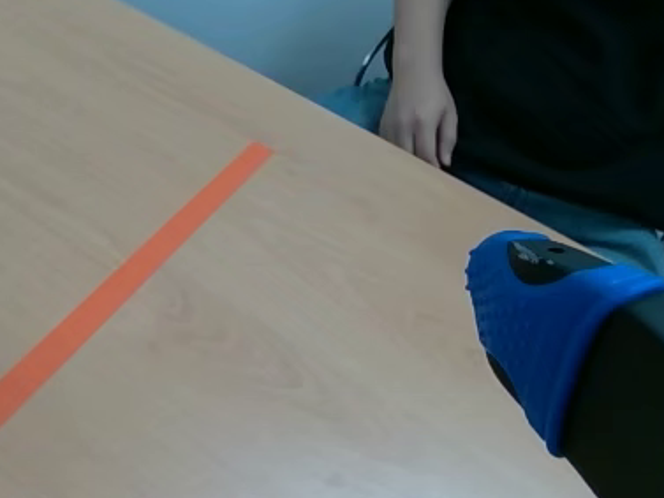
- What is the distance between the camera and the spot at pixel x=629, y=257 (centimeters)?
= 89
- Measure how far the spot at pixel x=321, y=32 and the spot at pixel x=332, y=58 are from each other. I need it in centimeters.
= 5
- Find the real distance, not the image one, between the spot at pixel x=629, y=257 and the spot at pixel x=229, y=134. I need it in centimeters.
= 56
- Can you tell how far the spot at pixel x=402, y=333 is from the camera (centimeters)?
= 48
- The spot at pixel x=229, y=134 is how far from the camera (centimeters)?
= 57
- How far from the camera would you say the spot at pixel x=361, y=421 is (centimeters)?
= 42
